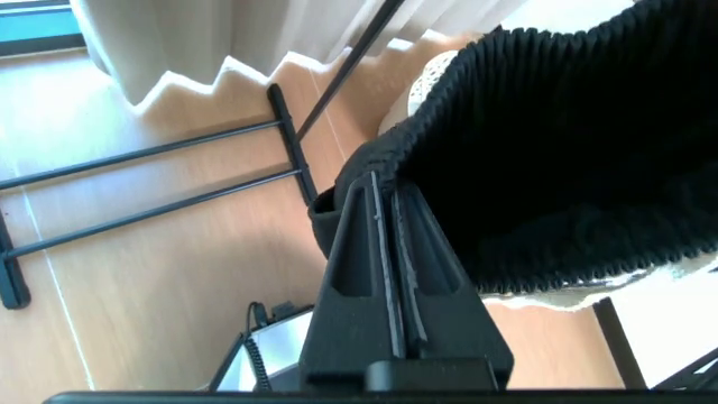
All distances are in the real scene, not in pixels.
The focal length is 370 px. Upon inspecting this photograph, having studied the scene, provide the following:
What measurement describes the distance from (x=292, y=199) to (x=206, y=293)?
361 millimetres

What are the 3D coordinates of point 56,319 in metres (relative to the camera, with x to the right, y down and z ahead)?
(-0.690, 0.267, 0.846)

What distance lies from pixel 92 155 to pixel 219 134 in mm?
322

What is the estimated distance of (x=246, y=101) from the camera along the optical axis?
3.748ft

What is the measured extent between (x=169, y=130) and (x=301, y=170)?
1.273ft

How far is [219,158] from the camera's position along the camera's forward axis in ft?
3.521

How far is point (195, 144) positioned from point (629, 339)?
5.878 ft

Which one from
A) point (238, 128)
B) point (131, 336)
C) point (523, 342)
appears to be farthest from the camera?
point (523, 342)

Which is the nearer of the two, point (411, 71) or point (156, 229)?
point (156, 229)

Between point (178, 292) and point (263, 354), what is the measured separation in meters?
0.337

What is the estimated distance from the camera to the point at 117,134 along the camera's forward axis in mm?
983

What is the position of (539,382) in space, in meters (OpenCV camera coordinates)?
(0.697, 0.672, 1.373)

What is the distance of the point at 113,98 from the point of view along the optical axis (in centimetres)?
100.2

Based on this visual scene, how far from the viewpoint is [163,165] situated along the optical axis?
1.013 metres

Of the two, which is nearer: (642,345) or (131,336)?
(131,336)

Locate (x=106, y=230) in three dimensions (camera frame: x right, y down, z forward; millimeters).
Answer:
(-637, 68, 937)

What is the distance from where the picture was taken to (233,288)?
1.022 metres

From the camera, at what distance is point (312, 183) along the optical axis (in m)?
1.157

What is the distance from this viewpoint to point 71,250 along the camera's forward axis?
2.953 ft

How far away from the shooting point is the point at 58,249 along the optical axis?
89.0 centimetres

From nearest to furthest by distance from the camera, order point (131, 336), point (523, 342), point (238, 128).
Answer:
point (131, 336), point (238, 128), point (523, 342)

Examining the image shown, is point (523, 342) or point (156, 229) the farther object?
point (523, 342)

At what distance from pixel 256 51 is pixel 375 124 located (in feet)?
1.623
